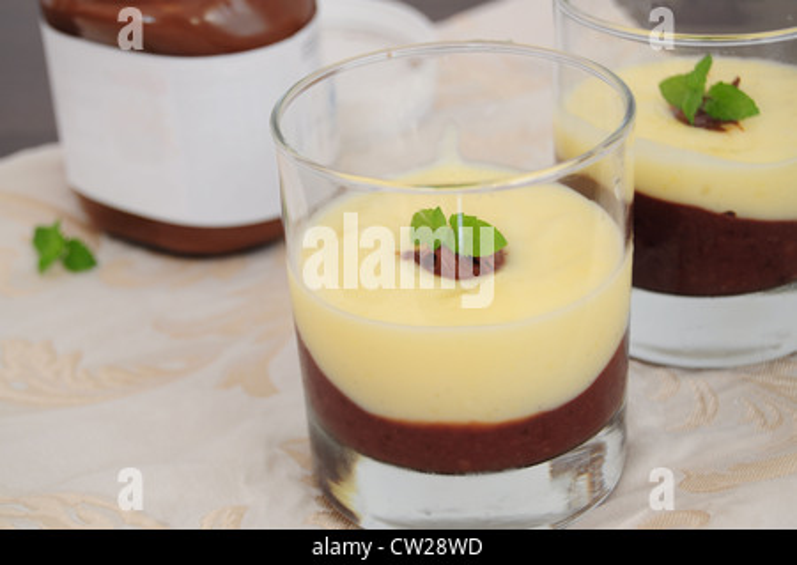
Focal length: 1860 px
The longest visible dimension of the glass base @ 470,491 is 7 cm.
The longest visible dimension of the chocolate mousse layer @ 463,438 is 7 cm.
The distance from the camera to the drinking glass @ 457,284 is 41 cm.
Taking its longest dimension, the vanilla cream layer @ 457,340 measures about 7 cm.
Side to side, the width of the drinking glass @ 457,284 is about 8 cm.
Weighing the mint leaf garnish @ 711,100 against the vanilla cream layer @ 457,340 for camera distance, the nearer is the vanilla cream layer.
